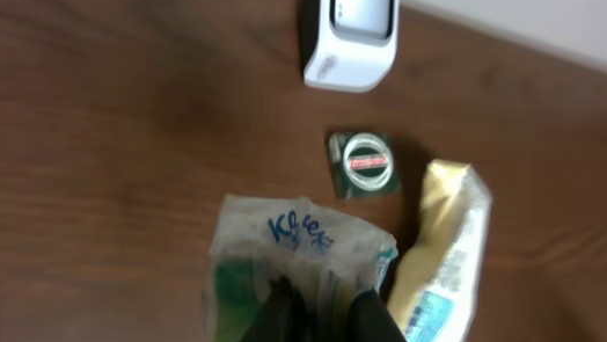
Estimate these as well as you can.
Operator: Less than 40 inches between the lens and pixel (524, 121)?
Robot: yes
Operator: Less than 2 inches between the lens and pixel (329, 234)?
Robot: no
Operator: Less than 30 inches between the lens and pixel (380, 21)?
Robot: yes
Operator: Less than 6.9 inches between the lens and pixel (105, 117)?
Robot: no
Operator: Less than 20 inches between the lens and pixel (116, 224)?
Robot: yes
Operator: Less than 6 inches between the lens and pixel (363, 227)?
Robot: yes
